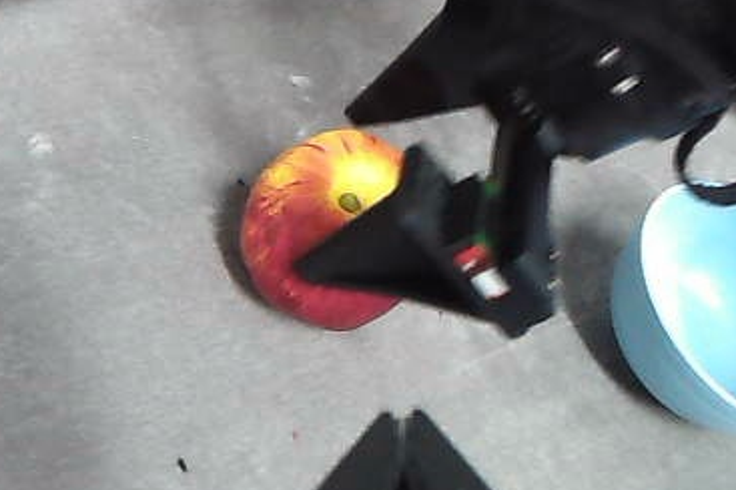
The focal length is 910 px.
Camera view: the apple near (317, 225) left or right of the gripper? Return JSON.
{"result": "left"}

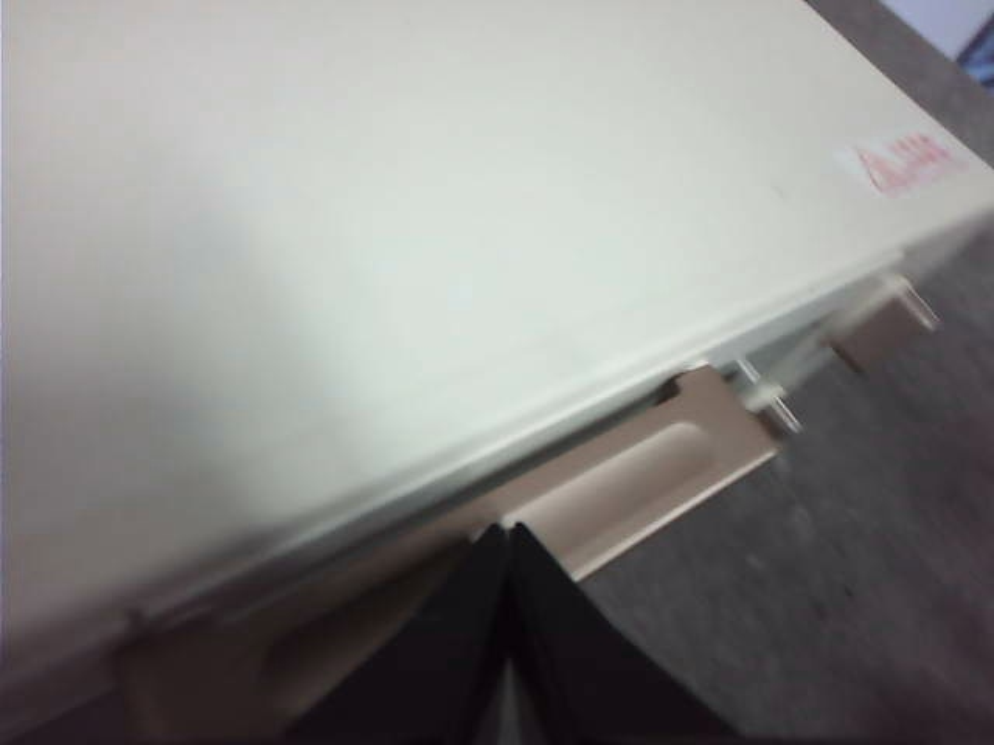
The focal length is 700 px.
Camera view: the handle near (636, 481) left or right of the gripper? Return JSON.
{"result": "right"}

